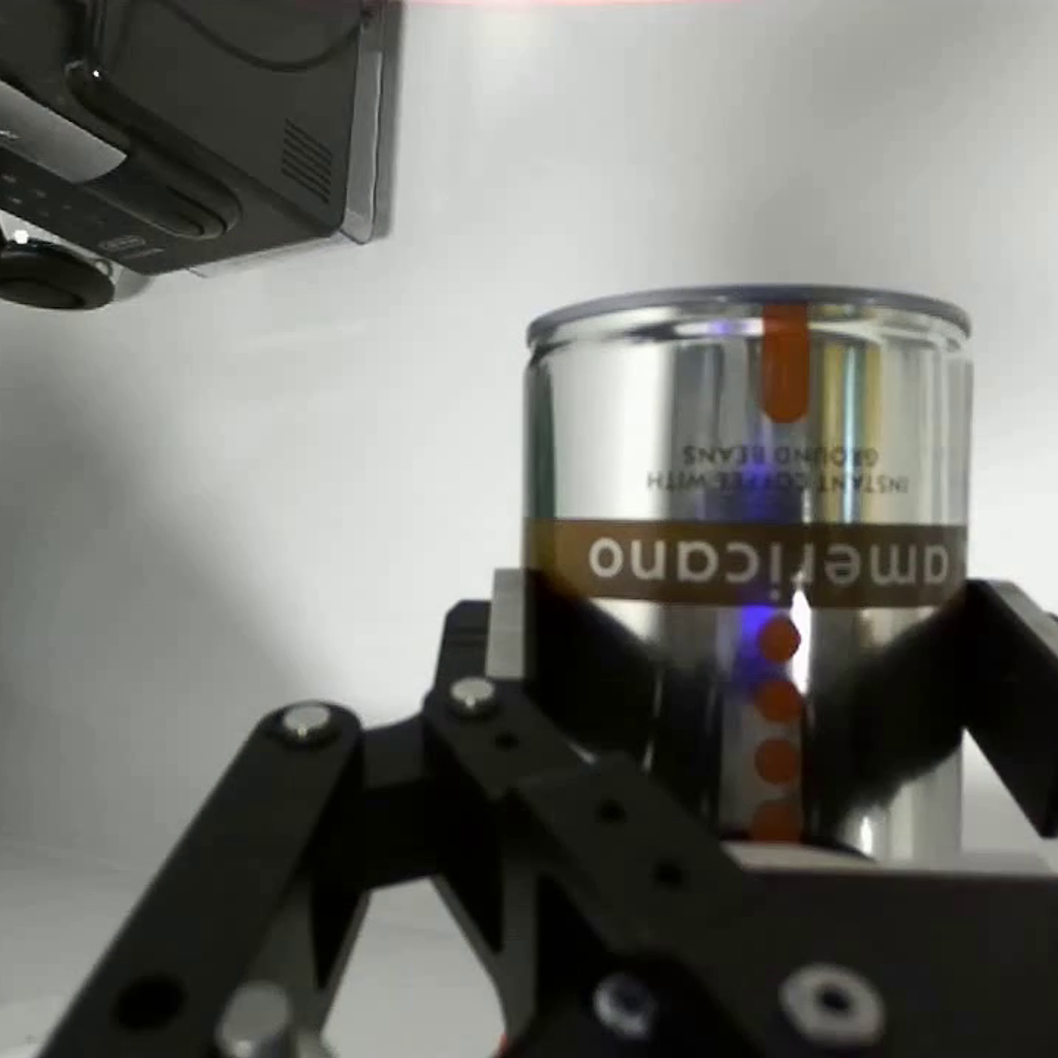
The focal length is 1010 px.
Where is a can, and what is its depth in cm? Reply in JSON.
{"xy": [748, 413], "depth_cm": 13.9}
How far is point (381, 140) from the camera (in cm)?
74.7
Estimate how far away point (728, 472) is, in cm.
14.0
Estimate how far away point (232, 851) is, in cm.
9.8
